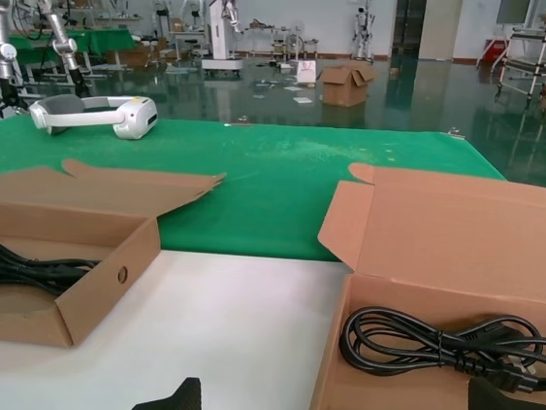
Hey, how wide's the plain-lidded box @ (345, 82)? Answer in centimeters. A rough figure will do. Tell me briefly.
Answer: The real-world width of the plain-lidded box @ (345, 82) is close to 66 centimeters.
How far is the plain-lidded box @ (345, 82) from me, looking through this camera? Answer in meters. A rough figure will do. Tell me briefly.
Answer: In camera coordinates, the plain-lidded box @ (345, 82) has a depth of 4.46 meters.
